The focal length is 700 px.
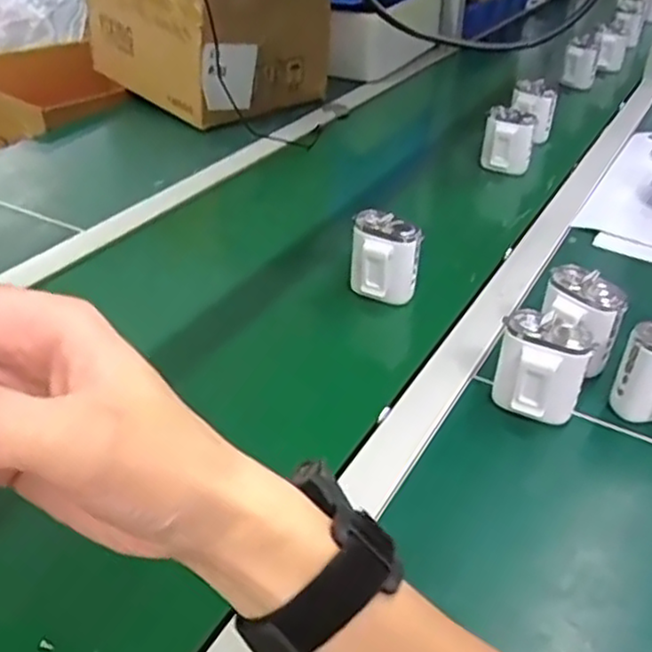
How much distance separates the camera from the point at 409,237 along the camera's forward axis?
0.682m

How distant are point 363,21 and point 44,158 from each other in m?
0.606

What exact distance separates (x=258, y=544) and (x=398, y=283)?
49.6 cm

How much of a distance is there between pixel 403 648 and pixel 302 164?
97.6 cm

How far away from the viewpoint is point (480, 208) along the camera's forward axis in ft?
3.405

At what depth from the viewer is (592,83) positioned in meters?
1.368

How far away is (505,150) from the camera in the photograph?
0.991 metres

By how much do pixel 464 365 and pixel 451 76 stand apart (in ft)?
2.967

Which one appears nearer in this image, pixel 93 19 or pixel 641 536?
pixel 641 536

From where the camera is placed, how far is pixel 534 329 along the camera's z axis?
553 millimetres

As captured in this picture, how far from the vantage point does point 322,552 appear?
0.247 meters

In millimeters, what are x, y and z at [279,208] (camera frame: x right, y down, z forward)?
(-78, -197, 1169)

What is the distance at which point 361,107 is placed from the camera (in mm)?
1207

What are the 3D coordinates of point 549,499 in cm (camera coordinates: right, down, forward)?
(16.5, 12.8, 51.6)

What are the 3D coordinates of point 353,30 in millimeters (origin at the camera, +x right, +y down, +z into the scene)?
(50, -541, 1279)

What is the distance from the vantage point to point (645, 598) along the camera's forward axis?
0.453 meters

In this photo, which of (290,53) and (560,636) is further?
(290,53)

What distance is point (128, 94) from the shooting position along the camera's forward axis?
1213 millimetres

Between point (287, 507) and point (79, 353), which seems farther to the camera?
point (287, 507)

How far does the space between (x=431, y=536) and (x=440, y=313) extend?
1.070 ft

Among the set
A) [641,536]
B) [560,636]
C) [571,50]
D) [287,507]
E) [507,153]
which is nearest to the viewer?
[287,507]

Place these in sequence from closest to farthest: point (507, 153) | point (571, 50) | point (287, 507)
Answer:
point (287, 507) → point (507, 153) → point (571, 50)

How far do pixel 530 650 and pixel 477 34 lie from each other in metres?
1.652
